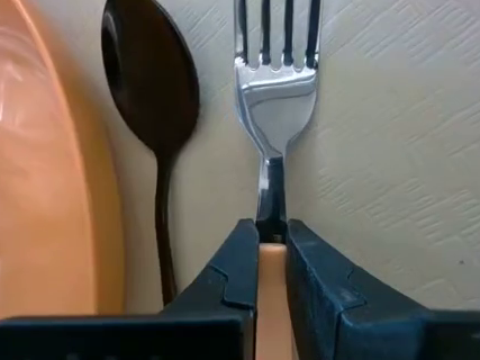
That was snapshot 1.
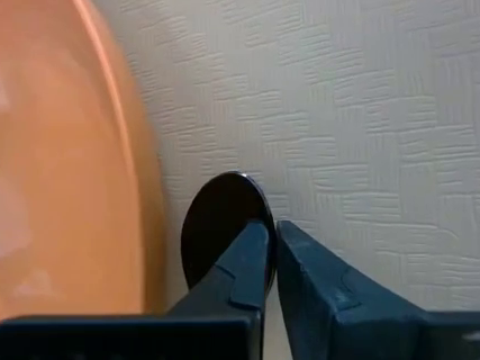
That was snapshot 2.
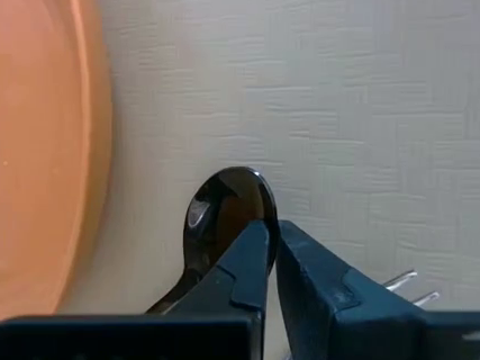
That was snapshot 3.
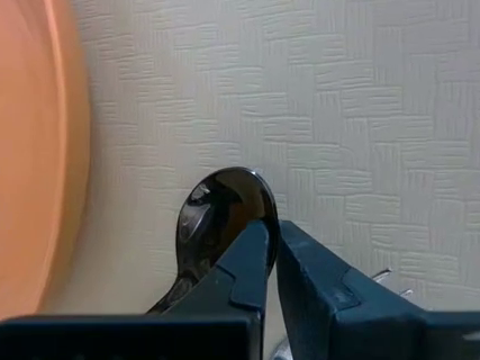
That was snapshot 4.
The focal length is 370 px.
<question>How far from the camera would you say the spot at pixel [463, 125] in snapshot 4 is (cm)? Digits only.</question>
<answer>10.0</answer>
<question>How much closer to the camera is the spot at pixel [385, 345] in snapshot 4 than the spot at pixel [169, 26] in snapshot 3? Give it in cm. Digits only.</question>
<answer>8.8</answer>
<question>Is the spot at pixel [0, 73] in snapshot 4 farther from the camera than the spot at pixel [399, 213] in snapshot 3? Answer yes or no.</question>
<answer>yes</answer>
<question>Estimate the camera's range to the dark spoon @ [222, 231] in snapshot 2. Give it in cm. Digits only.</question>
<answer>12.0</answer>
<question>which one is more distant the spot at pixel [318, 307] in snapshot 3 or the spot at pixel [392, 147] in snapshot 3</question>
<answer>spot at pixel [392, 147] in snapshot 3</answer>
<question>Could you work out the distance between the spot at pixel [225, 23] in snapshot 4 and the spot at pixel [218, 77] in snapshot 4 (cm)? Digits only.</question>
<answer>1.8</answer>
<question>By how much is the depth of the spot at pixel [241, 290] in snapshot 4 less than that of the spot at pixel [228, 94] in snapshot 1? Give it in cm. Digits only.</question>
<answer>4.6</answer>
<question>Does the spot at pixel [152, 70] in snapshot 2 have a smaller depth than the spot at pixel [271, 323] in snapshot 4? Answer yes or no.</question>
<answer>no</answer>
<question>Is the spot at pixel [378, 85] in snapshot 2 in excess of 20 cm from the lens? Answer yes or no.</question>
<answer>no</answer>
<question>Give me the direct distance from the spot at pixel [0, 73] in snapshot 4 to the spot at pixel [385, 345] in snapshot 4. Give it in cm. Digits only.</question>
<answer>17.2</answer>
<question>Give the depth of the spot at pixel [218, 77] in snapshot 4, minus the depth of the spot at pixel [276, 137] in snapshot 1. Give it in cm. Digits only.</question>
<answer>2.2</answer>
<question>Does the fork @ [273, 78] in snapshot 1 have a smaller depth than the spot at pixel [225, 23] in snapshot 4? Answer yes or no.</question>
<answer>yes</answer>
